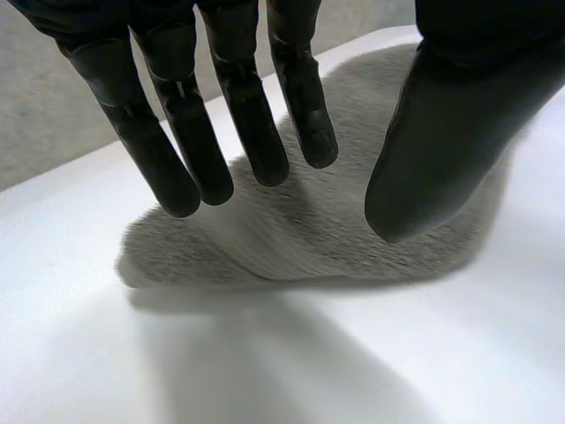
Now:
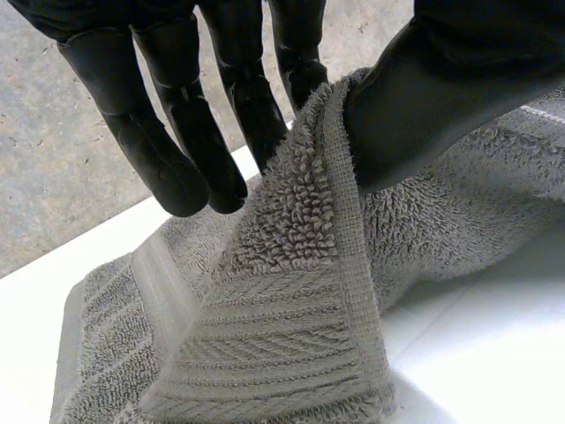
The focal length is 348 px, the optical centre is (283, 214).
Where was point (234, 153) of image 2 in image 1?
hidden
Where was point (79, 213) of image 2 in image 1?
[15, 163]
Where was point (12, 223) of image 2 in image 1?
out of view
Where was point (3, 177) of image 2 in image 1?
out of view
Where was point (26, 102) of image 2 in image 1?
out of view
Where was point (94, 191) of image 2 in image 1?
[30, 143]
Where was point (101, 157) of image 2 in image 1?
[38, 112]
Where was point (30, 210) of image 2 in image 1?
out of view
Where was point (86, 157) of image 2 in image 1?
[22, 110]
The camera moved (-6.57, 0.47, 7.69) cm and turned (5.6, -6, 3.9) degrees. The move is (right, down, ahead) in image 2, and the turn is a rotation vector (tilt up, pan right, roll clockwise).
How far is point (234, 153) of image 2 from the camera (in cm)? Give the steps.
In image 1: hidden, so can't triangulate
Depth by eye ≈ 65.8 cm
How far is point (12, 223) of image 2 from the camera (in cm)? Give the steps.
In image 1: out of view, so can't triangulate
Depth by eye ≈ 51.9 cm
